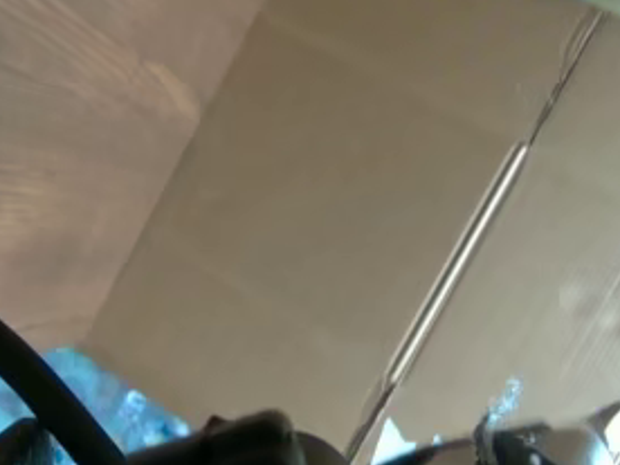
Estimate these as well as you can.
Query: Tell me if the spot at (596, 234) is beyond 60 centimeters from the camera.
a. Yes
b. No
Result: a
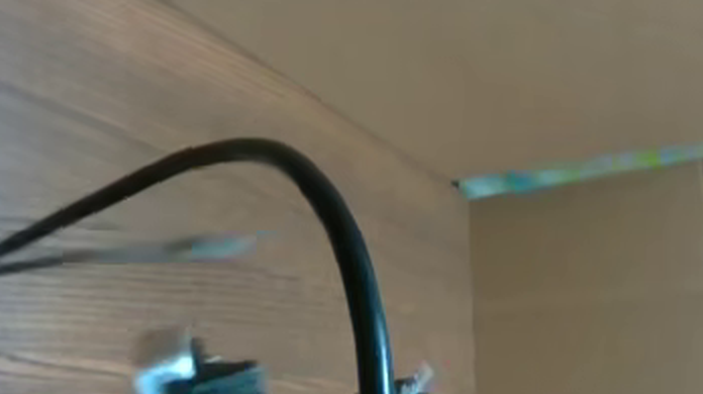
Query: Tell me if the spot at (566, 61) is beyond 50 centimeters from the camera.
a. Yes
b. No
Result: a
